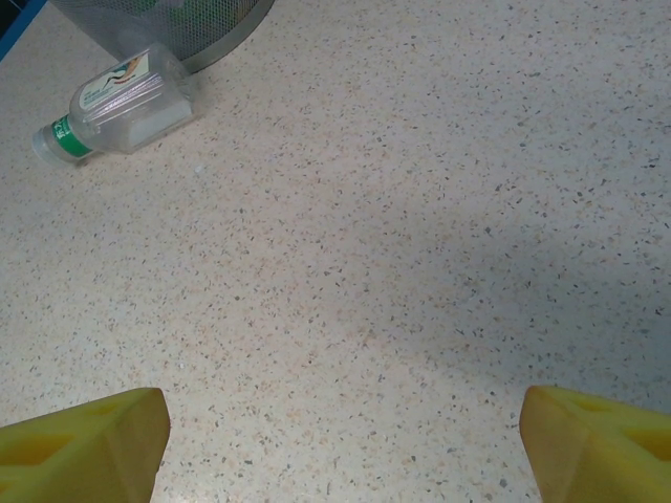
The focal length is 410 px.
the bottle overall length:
16.4 centimetres.
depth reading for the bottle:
35.7 centimetres.
